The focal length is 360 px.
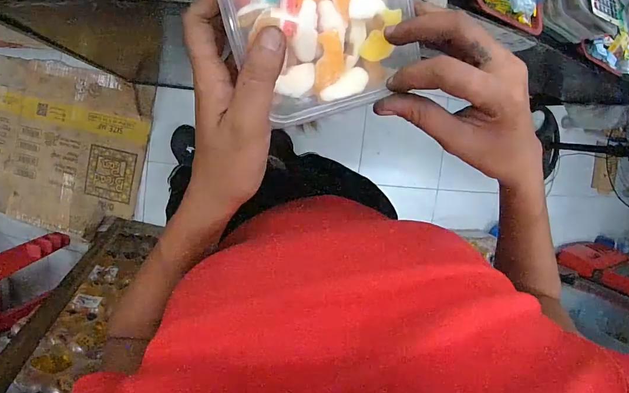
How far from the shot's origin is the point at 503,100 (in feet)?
0.560

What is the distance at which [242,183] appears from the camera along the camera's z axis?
20.3 cm

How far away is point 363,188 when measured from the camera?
20.95 inches

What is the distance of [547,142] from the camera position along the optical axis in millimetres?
1643

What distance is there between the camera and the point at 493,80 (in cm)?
17.1

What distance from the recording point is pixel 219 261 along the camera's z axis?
0.224m

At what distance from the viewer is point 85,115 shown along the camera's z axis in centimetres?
107.3

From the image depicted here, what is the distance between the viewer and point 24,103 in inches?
38.87

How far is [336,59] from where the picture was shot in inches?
8.10
